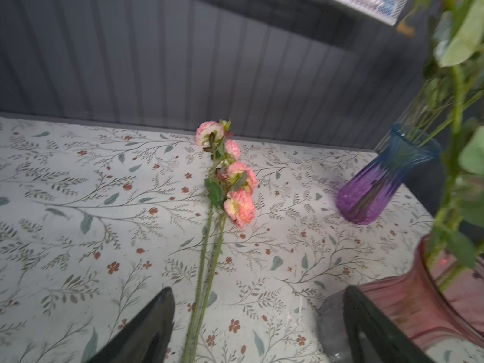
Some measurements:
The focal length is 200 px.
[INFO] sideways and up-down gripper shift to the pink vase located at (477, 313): 22 cm to the right, then 11 cm down
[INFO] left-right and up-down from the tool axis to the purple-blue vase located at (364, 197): 25 cm to the right, then 15 cm down
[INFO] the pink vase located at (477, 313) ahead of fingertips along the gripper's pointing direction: 6 cm
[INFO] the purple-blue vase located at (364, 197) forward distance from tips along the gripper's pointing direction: 34 cm
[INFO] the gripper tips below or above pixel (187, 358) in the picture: above
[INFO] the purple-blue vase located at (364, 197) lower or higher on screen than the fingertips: higher
